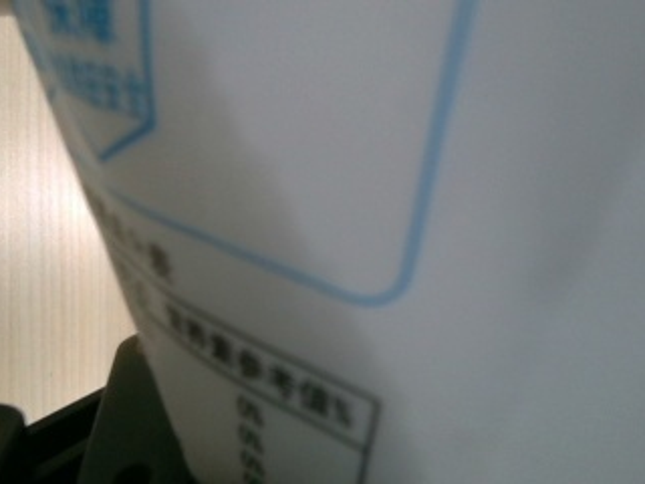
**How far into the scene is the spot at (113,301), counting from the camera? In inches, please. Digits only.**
10.6

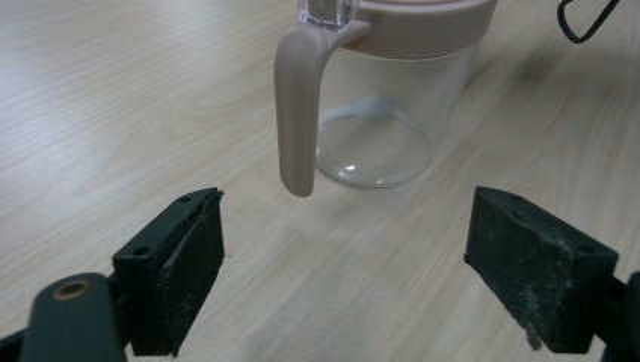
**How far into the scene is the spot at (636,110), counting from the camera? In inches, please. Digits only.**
8.8

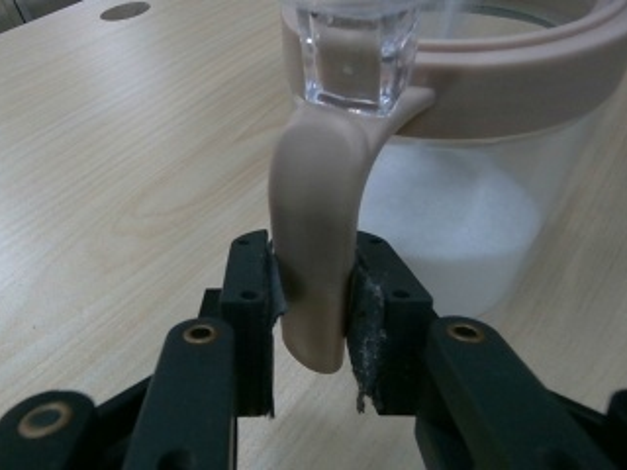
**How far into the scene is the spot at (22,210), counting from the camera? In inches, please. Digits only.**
7.6

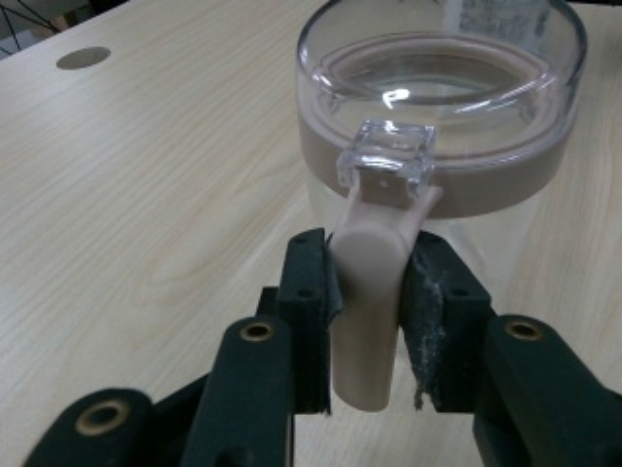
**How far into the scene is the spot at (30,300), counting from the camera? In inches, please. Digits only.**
7.9

